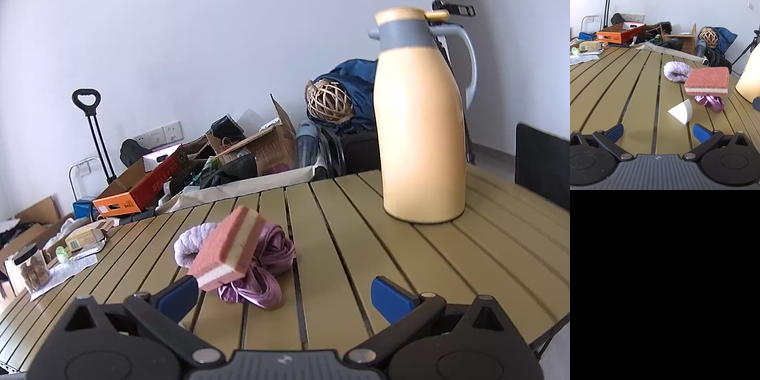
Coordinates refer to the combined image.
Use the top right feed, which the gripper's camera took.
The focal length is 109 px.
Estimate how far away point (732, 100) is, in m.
0.32
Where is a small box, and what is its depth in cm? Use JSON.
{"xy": [590, 46], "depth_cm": 43.6}
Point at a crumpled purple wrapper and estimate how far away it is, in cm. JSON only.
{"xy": [712, 102], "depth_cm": 23.3}
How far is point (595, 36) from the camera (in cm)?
60.7
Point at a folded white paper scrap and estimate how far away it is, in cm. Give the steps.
Location: (682, 113)
Endpoints: (677, 104), (688, 121)
Apparent size = √((688 − 677)² + (121 − 104)²) = 20 px
True size ≈ 3.7 cm
Distance = focal length × true size ÷ apparent size = 109 × 3.7 ÷ 20 = 20.2 cm
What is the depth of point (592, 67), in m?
0.31
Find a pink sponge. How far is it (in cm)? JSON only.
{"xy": [708, 81], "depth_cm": 21.5}
